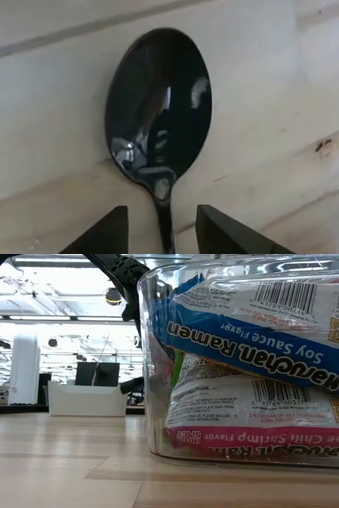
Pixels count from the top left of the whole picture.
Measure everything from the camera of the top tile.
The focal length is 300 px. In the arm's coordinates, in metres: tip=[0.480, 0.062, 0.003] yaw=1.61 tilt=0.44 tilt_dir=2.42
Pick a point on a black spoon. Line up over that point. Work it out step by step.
Black spoon: pixel (159, 107)
Where the gripper would land: (161, 216)
Offset right in the picture ≈ -0.005 m
Offset up in the picture ≈ 0.039 m
Picture right, in the arm's axes = (cos(yaw), sin(yaw)) = (cos(1.61), sin(1.61)) = (-0.039, 0.999)
Picture up, in the arm's axes = (-sin(yaw), cos(yaw)) = (-0.999, -0.039)
Move = offset right × picture right + offset up × picture up = -0.005 × (-0.039, 0.999) + 0.039 × (-0.999, -0.039) = (-0.039, -0.007) m
Goal = tip + move = (0.480, 0.062) + (-0.039, -0.007) = (0.441, 0.055) m
Distance to move = √((-0.039)² + (-0.007)²) = 0.040 m
Lined up before the move (within 0.02 m)? 0.040 ≥ 0.02, so no
